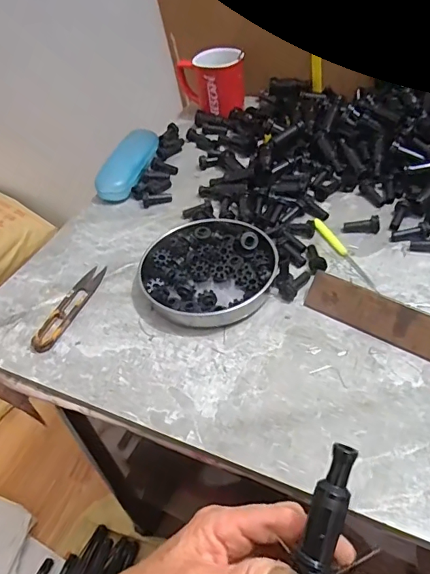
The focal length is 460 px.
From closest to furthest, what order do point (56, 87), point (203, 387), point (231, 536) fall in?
point (231, 536), point (203, 387), point (56, 87)

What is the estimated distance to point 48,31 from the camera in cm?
157.5

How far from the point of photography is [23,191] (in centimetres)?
184.2

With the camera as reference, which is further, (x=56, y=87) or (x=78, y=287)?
(x=56, y=87)

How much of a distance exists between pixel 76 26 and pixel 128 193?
4.304 feet

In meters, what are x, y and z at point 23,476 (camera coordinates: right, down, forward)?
(-0.496, 0.492, 1.190)

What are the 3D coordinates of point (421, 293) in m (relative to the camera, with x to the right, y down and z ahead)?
(0.202, 0.006, 0.449)

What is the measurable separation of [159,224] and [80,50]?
144.3cm

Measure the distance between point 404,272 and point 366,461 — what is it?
0.691 feet

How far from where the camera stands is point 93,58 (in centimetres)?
172.0

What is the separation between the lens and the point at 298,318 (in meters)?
0.44

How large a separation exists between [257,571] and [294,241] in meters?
0.34

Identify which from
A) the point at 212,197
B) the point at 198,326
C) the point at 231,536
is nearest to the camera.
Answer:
the point at 231,536

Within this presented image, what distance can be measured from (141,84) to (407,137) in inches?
59.25

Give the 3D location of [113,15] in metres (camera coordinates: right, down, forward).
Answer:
(-0.369, -0.987, 1.668)

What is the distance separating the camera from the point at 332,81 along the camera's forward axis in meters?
0.72

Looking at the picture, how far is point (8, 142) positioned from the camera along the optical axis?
1.68 metres

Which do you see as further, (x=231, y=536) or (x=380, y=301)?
(x=380, y=301)

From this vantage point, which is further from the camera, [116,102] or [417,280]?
[116,102]

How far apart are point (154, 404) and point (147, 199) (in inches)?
11.79

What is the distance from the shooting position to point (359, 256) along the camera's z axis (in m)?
0.49

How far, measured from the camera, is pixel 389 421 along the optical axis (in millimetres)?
358

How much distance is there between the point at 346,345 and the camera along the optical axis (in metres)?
0.41
